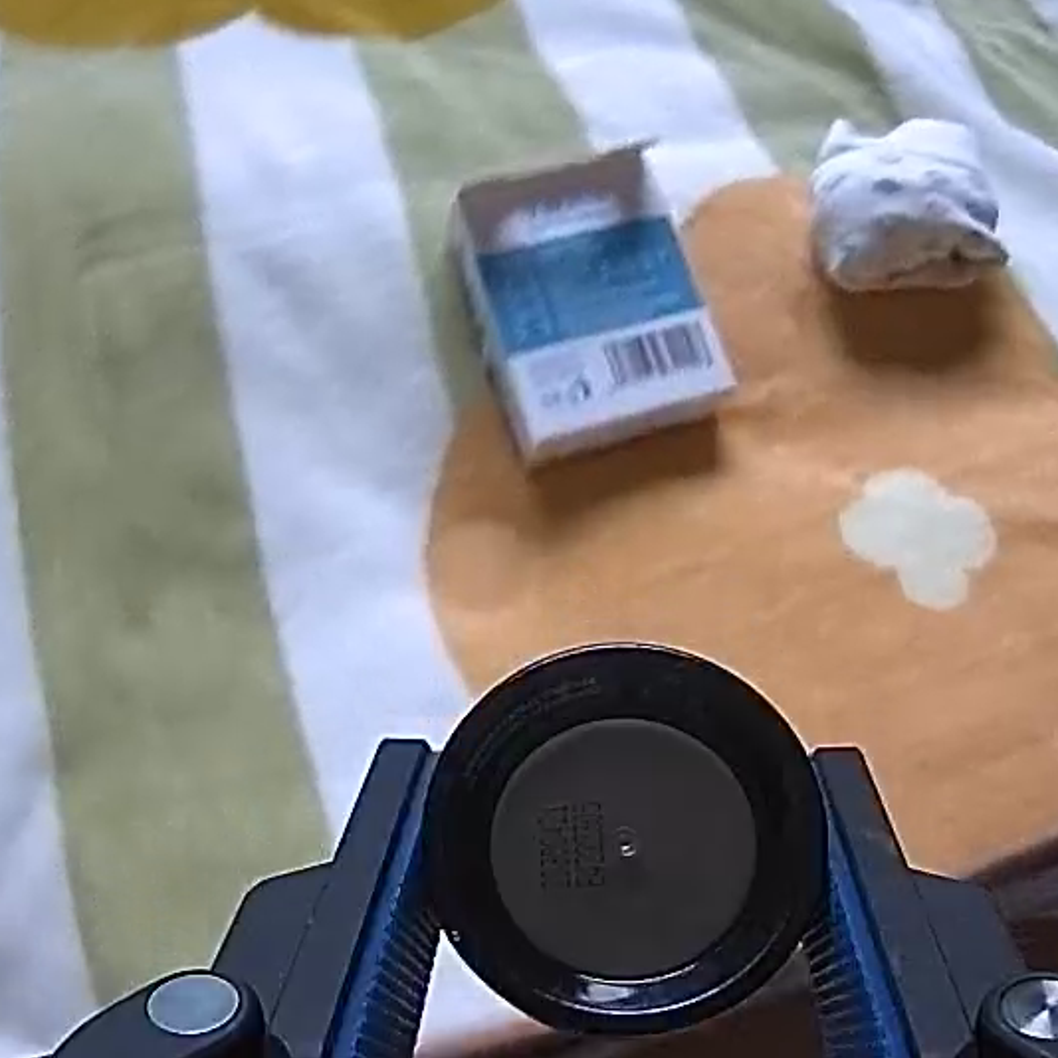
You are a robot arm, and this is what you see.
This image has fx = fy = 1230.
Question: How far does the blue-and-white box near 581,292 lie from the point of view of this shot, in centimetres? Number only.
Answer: 36.8

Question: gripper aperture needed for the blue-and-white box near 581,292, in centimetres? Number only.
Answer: 6.8

